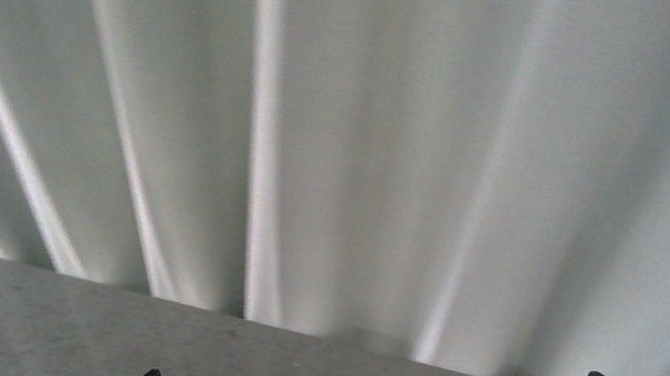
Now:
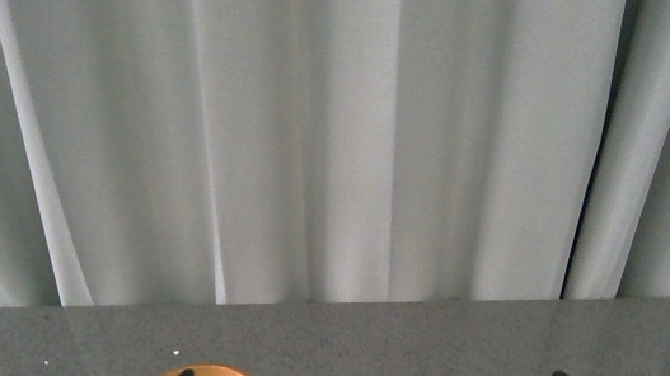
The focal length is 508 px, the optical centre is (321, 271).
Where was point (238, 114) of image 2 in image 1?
[532, 181]
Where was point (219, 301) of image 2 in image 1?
[419, 359]
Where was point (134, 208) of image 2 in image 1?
[352, 244]
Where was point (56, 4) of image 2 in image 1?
[336, 6]
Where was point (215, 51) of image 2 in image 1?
[536, 101]
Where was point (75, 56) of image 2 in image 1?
[340, 72]
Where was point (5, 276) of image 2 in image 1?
[196, 278]
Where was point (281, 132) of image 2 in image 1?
[577, 207]
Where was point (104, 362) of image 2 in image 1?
out of view
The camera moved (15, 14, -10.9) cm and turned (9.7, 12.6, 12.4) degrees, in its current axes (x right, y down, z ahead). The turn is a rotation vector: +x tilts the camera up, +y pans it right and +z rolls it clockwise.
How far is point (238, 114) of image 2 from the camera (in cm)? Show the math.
Same point in image 1: (532, 181)
Lens distortion: small
With the camera's turn undone = (532, 181) rotated by (-9.7, -12.6, -12.4) degrees = (395, 242)
Parallax in x = 395 − 238 = 157 px
Pixels from centre = 395 − 321 = 74 px
Depth = (focal length × move right − pixels from centre × move ahead) / parallax = (508 × 15 − 74 × (-10.9)) / 157 = (7620 − (-806.6)) / 157 = 8426.6 / 157 = 53.7 cm
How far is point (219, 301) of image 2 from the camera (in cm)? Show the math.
Same point in image 1: (419, 359)
Lens distortion: small
With the camera's turn undone = (419, 359) rotated by (-9.7, -12.6, -12.4) degrees = (335, 436)
Parallax in y = 436 − 301 = 135 px
Pixels from centre = 436 − 271 = 165 px
Depth = (focal length × move down − pixels from centre × move ahead) / parallax = (508 × 14 − 165 × (-10.9)) / 135 = (7112 − (-1798.5)) / 135 = 8910.5 / 135 = 66.0 cm
